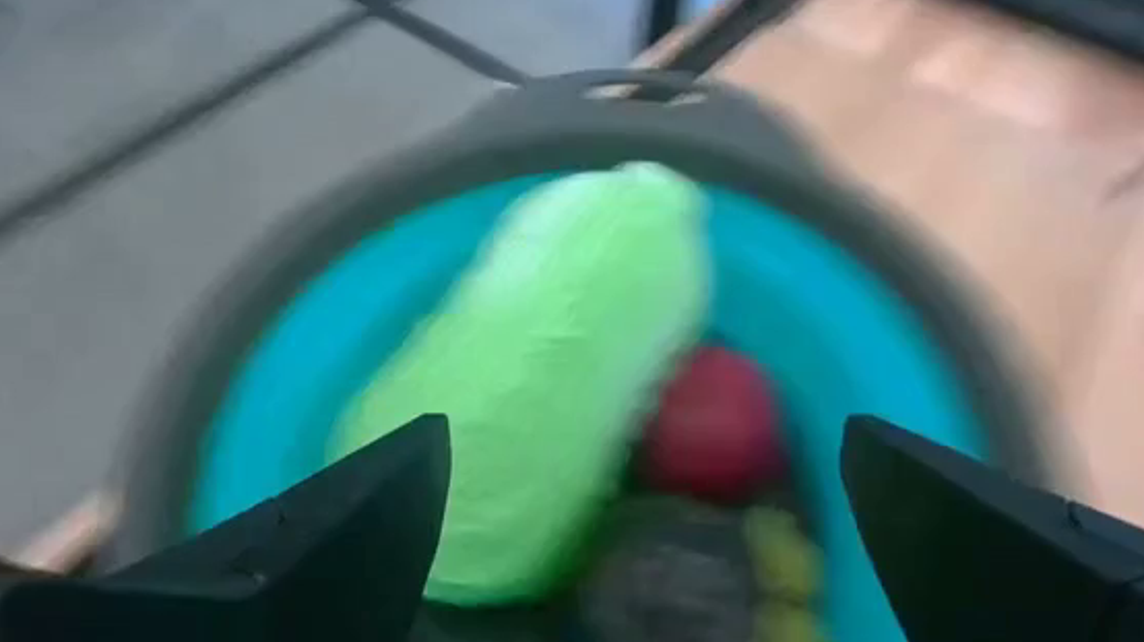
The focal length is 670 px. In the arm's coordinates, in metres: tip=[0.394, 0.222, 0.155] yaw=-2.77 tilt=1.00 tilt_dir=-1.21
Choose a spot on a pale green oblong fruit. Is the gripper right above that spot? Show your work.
Pale green oblong fruit: pixel (542, 354)
Where the gripper would land: (642, 536)
Gap right in the image ≈ -0.022 m
Gap up in the image ≈ 0.034 m
Image right, in the arm's axes = (cos(yaw), sin(yaw)) = (cos(-2.77), sin(-2.77)) = (-0.932, -0.363)
Image up, in the arm's axes = (-sin(yaw), cos(yaw)) = (0.363, -0.932)
Move = gap right * image right + gap up * image up = -0.022 * (-0.932, -0.363) + 0.034 * (0.363, -0.932) = (0.033, -0.024) m
Goal = tip + move = (0.394, 0.222) + (0.033, -0.024) = (0.427, 0.198) m
Length of the move = sqrt(0.033^2 + (-0.024)^2) = 0.041 m
Lined up (within 0.02 m)? 0.041 >= 0.02, so no
